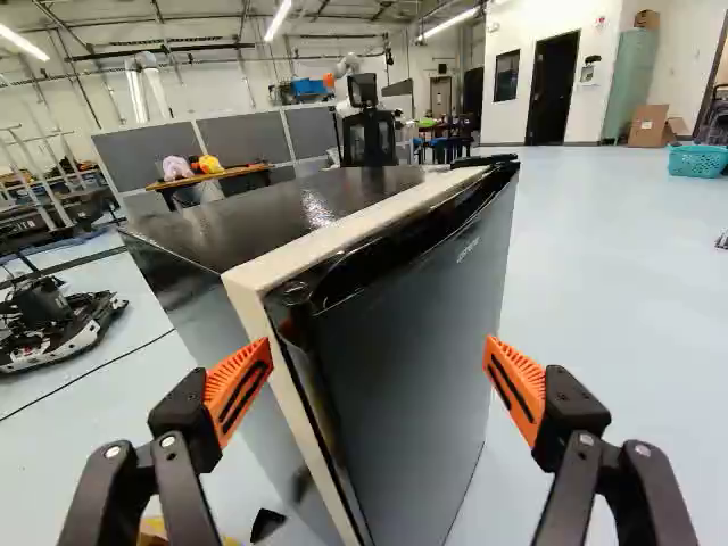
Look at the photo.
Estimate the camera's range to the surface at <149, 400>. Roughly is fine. The surface at <149, 400> sits about 110cm away.
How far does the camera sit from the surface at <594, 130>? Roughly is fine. The camera is 514cm from the surface at <594, 130>.
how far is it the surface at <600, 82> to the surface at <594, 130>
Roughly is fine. I get 80cm.
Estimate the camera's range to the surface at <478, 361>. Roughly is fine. It's 49cm away.
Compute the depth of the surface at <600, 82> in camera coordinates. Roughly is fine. 483cm, roughly.
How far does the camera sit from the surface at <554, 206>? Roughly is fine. Roughly 259cm.
